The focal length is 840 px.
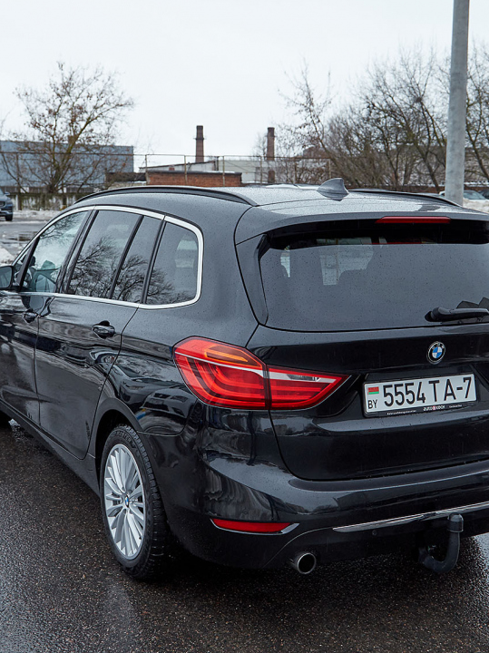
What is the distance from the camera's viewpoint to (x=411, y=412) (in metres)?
3.17

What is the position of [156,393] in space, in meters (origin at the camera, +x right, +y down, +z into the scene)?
(-0.36, 0.27, 3.39)

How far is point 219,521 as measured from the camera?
3.14 m

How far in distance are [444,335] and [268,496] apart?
2.98 feet

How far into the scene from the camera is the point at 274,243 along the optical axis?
3214mm

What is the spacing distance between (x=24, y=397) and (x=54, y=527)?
1010 millimetres

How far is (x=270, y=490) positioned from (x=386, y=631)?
0.84 metres

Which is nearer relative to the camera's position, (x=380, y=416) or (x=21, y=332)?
(x=380, y=416)

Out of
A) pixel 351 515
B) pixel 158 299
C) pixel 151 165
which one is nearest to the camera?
pixel 351 515

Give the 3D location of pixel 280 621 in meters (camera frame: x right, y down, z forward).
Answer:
(0.15, 1.20, 3.41)

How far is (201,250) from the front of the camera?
11.2 ft

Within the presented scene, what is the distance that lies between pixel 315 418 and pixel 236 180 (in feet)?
149

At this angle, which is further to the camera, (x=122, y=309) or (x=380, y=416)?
(x=122, y=309)

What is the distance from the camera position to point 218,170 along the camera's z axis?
170 feet

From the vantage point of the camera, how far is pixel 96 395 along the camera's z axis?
3.92 m

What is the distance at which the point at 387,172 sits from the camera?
30.4m

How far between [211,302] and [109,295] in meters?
0.97

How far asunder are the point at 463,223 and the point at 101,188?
4109 cm

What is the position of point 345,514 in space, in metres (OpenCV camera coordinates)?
(0.37, 0.69, 3.05)

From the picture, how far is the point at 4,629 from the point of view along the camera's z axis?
3301 mm

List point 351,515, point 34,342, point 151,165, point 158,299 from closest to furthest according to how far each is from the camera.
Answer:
point 351,515, point 158,299, point 34,342, point 151,165

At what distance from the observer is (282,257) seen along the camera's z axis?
126 inches
